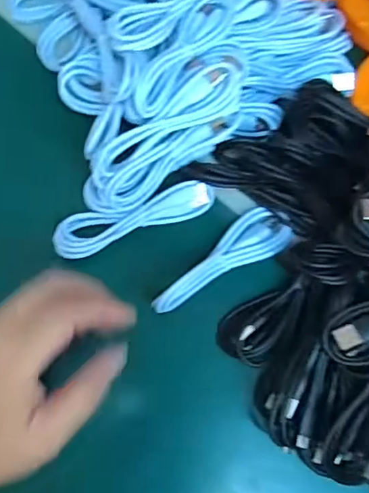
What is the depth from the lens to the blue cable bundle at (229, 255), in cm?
34.3
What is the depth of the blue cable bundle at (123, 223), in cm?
35.4
